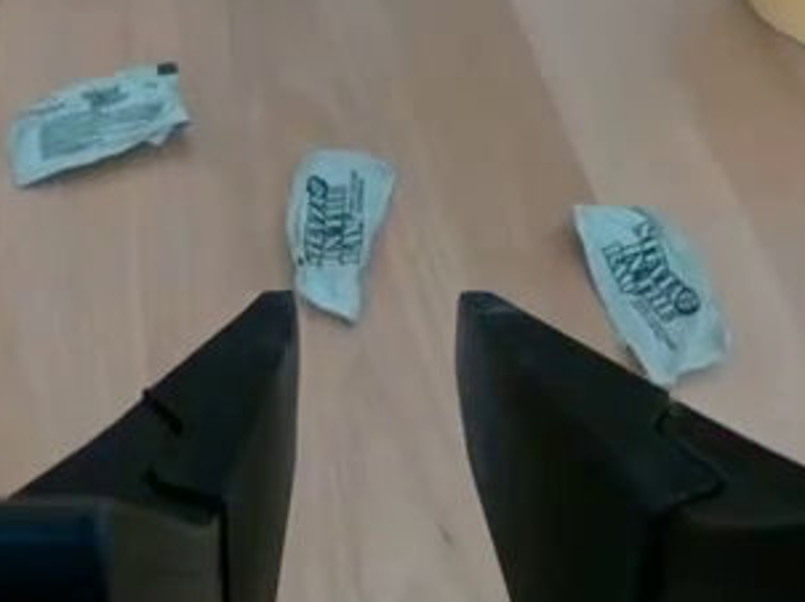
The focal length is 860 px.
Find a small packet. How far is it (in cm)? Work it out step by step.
Location: (110, 115)
Edges: (10, 148), (180, 95)
Size in pixels = √((180 − 10)² + (148 − 95)²) = 178 px
Real size ≈ 5.5 cm
Depth = focal length × real size / size in pixels = 860 × 5.5 / 178 = 26.6 cm
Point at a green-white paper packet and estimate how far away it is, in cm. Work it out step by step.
Location: (643, 265)
Edges: (611, 206), (697, 369)
Size in pixels = √((697 − 611)² + (369 − 206)²) = 184 px
Real size ≈ 5.2 cm
Depth = focal length × real size / size in pixels = 860 × 5.2 / 184 = 24.3 cm
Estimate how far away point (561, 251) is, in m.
0.26
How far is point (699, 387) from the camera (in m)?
0.23
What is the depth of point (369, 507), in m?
0.21
